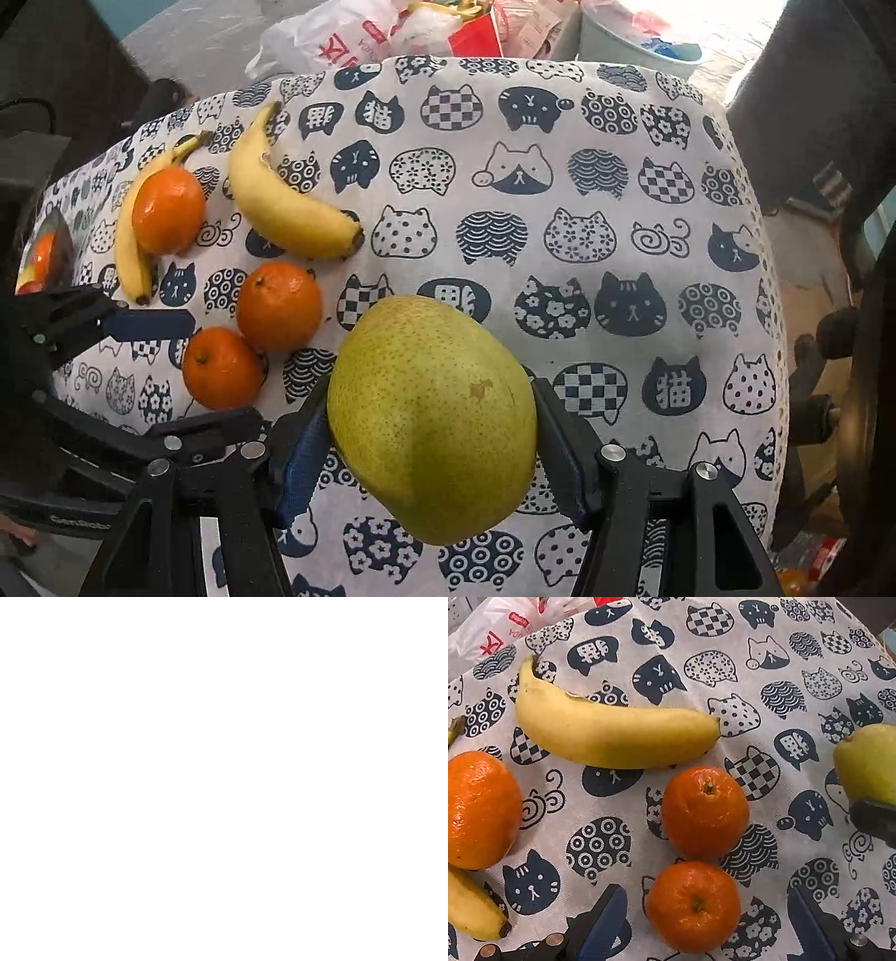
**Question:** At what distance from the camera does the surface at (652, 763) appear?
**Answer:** 0.15 metres

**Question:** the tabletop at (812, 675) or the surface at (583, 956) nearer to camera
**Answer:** the surface at (583, 956)

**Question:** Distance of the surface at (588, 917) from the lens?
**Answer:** 0.08 metres

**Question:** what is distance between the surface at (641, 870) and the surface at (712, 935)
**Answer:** 0.06 metres

